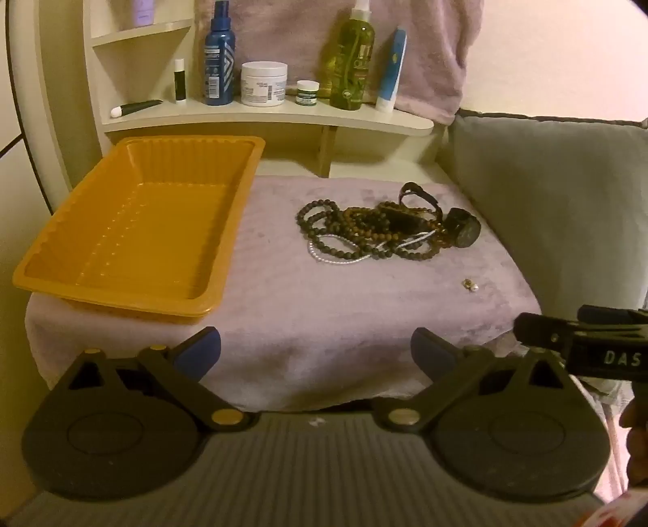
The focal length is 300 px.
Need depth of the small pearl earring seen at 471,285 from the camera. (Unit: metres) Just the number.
0.311
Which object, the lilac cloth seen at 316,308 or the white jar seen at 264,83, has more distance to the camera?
white jar
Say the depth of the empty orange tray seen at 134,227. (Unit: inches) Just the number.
12.2
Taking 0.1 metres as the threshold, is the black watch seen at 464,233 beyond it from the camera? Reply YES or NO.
YES
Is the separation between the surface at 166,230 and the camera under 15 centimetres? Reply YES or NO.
NO
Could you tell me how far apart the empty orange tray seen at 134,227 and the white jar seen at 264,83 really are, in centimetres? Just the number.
24.3
